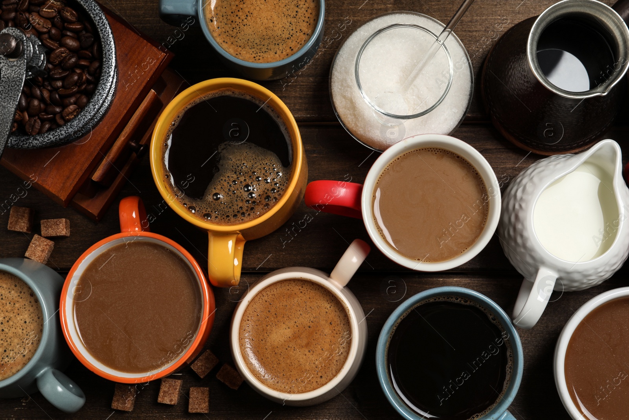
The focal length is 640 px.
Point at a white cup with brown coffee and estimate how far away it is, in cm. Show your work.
Position in the image: (420, 202)
Opposite edges: (305, 196), (499, 206)
Span in the image = √((499 − 305)² + (206 − 196)²) = 194 px
True span ≈ 12.0 cm
Distance from the camera = focal length × true span / span in the image = 640 × 12.0 / 194 = 39.6 cm
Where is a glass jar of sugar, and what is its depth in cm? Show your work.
Position in the image: (390, 84)
Opposite edges: (330, 93), (470, 68)
Span in the image = √((470 − 330)² + (93 − 68)²) = 142 px
True span ≈ 9.3 cm
Distance from the camera = focal length × true span / span in the image = 640 × 9.3 / 142 = 41.9 cm
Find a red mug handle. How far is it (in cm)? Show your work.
Position in the image: (335, 198)
Opposite edges: (306, 192), (360, 201)
Span in the image = √((360 − 306)² + (201 − 192)²) = 55 px
True span ≈ 3.3 cm
Distance from the camera = focal length × true span / span in the image = 640 × 3.3 / 55 = 38.4 cm
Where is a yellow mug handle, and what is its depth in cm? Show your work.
Position in the image: (225, 258)
Opposite edges: (223, 286), (226, 233)
Span in the image = √((226 − 223)² + (286 − 233)²) = 53 px
True span ≈ 3.2 cm
Distance from the camera = focal length × true span / span in the image = 640 × 3.2 / 53 = 38.6 cm
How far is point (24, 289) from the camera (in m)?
0.405
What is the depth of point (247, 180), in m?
0.400
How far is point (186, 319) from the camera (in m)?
0.407
